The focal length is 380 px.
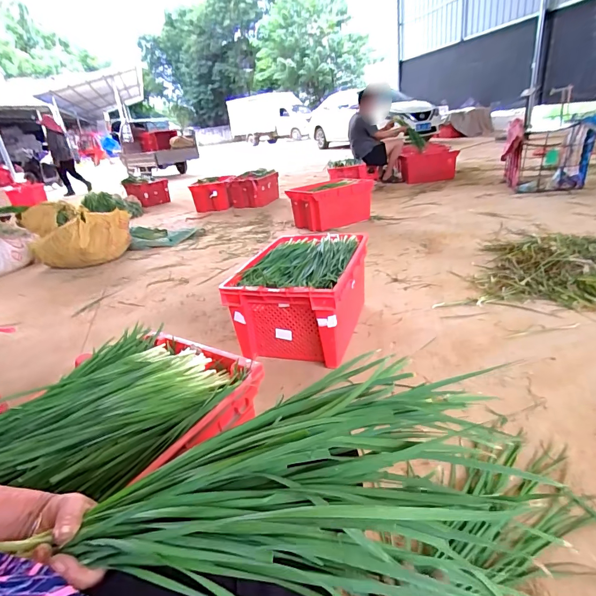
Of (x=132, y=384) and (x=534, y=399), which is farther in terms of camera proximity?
(x=534, y=399)

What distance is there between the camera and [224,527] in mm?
336

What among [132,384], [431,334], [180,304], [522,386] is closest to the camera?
[132,384]

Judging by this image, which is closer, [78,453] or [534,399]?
[78,453]

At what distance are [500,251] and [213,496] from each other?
227.8cm

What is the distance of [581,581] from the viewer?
690 millimetres

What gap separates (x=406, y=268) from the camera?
6.996ft

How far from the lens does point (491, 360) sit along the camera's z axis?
1.217 metres

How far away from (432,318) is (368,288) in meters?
0.448

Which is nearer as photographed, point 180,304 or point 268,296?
point 268,296

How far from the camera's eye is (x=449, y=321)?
155.8 cm

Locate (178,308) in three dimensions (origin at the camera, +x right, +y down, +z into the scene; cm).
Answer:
(-63.2, 5.8, 202.3)

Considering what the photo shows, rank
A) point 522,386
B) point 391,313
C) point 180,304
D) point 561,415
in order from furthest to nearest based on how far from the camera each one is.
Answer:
1. point 180,304
2. point 391,313
3. point 522,386
4. point 561,415

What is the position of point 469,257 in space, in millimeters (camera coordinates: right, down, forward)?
(973, -230, 2170)

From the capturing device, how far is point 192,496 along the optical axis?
14.05 inches

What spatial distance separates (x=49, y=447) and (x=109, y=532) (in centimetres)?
33.7

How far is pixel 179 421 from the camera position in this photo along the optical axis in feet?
2.285

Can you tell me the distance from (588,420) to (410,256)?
4.775 ft

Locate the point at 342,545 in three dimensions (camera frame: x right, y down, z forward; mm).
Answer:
(39, 218, 336)

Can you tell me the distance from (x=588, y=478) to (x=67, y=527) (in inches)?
40.52

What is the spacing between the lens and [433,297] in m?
1.789

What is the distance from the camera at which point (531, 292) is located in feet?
5.462

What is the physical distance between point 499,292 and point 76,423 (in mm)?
1693
